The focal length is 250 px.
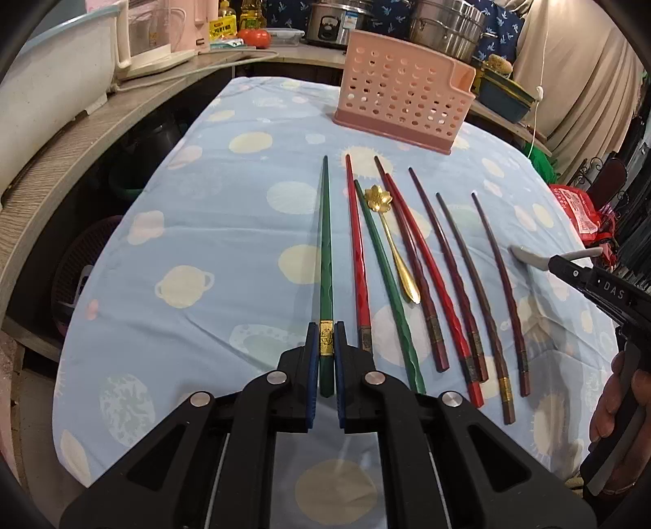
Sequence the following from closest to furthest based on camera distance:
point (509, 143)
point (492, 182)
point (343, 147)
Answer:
point (343, 147) → point (492, 182) → point (509, 143)

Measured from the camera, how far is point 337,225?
0.679 ft

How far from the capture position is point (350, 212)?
0.218 meters

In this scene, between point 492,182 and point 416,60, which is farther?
point 492,182

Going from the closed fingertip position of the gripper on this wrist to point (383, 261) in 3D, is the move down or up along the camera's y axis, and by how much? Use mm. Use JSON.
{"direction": "up", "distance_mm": 37}

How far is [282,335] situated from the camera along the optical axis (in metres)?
0.149

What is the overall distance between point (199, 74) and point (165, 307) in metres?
0.407

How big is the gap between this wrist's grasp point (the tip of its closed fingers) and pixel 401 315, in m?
0.062

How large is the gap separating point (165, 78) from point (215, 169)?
25.2 centimetres

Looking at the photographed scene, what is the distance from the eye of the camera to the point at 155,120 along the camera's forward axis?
391 mm

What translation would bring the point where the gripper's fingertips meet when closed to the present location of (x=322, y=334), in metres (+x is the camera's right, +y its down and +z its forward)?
(-0.002, 0.003, 0.001)

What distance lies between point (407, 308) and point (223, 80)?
70.1 centimetres

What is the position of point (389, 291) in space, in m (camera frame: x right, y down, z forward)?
(0.046, 0.019, 0.176)

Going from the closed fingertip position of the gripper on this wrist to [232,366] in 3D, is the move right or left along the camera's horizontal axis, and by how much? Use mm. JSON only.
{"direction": "left", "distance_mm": 55}

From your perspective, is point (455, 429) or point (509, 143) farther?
point (509, 143)

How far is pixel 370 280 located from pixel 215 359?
12.0cm

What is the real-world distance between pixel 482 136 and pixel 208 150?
21.85 inches

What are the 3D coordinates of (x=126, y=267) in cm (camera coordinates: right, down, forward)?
(-16.2, 0.2, 15.6)

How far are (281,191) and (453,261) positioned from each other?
0.167 m

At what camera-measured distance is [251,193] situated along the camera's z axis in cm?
21.6

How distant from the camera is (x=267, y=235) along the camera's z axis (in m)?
0.191

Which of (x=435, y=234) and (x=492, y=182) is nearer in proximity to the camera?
(x=435, y=234)

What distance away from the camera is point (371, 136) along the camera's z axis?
313mm

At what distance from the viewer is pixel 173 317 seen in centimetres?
14.3

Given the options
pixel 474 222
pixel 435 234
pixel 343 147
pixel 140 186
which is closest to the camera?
pixel 435 234

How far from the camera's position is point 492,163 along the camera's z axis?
0.352 metres

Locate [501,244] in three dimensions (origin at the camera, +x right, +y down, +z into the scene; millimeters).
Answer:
(197, -22, 230)
